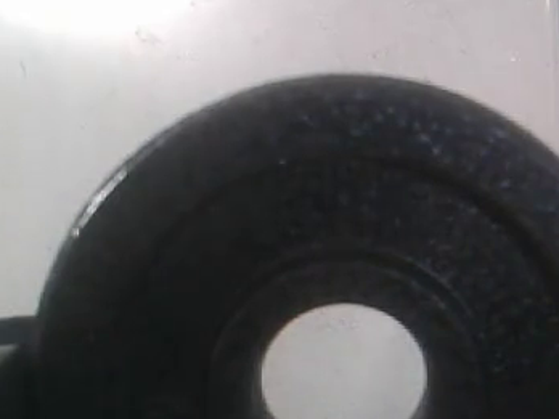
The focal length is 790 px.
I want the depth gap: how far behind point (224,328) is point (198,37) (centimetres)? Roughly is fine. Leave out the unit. 31
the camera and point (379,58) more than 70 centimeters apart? no
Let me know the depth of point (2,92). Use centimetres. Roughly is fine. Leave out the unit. 55
